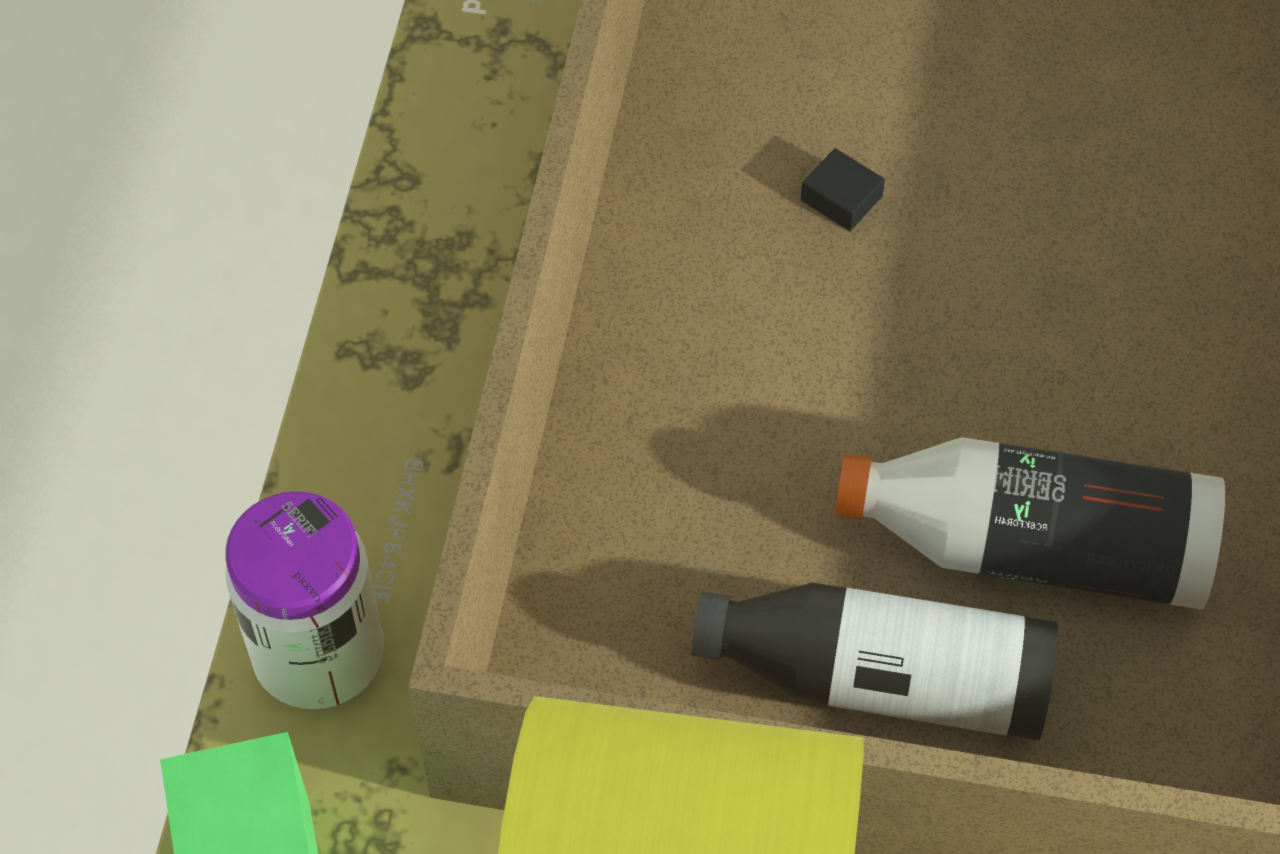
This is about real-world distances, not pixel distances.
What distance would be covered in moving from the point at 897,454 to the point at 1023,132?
0.686ft

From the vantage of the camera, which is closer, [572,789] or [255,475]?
[572,789]

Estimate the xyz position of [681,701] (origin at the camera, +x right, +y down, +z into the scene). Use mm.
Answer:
(19, 127, 1175)

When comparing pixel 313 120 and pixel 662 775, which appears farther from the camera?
pixel 313 120

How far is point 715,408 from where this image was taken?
125.4cm

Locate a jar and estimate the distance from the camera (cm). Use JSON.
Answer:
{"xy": [304, 599], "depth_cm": 108.6}

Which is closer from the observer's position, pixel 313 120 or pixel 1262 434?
pixel 1262 434

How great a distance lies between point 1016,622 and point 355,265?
39.2cm

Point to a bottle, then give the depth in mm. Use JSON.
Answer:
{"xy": [889, 655], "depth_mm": 1129}

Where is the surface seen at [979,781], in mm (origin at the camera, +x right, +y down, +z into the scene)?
(137, 143, 1029)

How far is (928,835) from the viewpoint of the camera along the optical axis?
1.085 metres

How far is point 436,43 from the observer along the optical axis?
1.374 m

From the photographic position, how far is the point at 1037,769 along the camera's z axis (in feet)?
3.384

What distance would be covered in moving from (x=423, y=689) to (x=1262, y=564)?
41.9 centimetres

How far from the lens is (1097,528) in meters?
1.155

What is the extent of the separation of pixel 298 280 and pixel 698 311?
2.860ft

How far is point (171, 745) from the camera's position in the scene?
1.887 meters

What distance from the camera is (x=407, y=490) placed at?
1.235 metres

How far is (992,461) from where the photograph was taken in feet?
3.833
